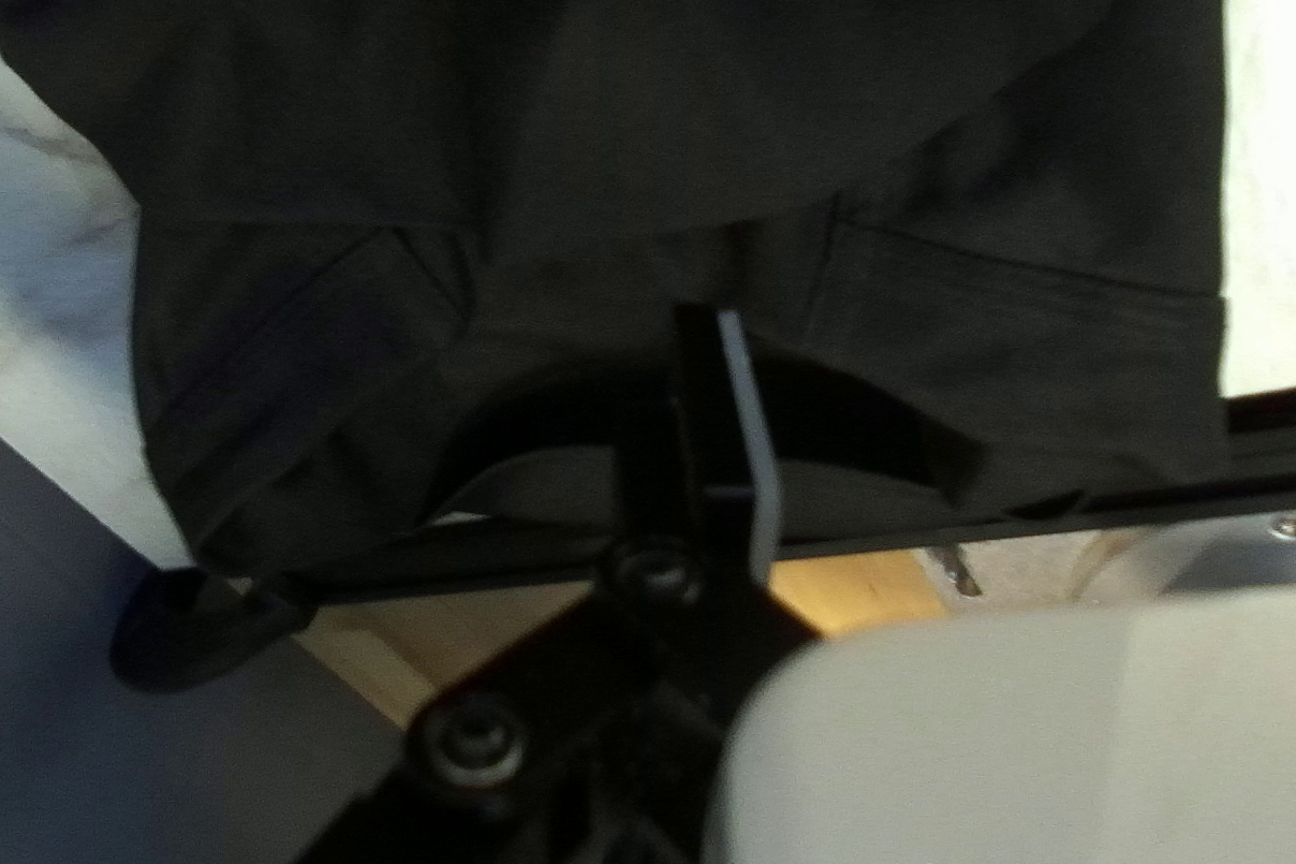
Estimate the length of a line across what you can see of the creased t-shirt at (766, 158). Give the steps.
True size ≈ 19.6 cm
Endpoints: (109, 158), (1217, 158)
Size in pixels = 1217 − 109 = 1108 px
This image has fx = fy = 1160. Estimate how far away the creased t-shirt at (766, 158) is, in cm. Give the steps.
Distance = focal length × true size / size in pixels = 1160 × 19.6 / 1108 = 20.5 cm
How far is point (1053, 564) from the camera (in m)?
0.310
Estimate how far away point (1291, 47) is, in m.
0.191
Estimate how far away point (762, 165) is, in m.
0.185
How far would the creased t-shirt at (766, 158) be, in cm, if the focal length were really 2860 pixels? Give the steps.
Distance = focal length × true size / size in pixels = 2860 × 19.6 / 1108 = 50.6 cm
